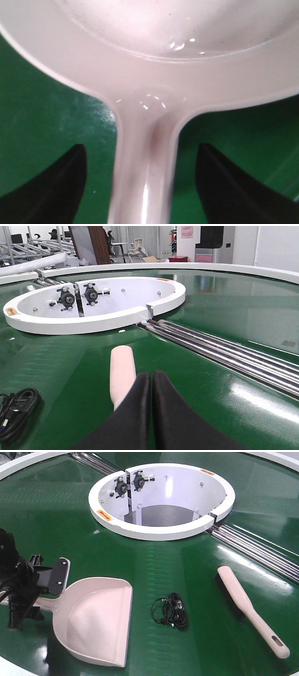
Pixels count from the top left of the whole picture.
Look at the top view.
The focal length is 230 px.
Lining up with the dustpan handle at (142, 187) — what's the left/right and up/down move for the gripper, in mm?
left 1 millimeter, down 6 millimeters
